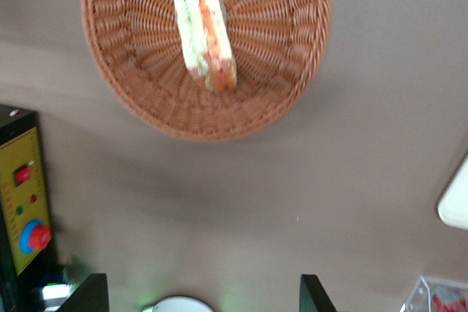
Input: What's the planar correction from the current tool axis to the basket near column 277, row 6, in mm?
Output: right by 72 millimetres, up by 218 millimetres
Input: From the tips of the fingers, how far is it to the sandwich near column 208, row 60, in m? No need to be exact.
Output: about 0.24 metres
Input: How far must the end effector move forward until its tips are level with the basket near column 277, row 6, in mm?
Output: about 281 millimetres
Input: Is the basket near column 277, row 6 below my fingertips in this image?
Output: no
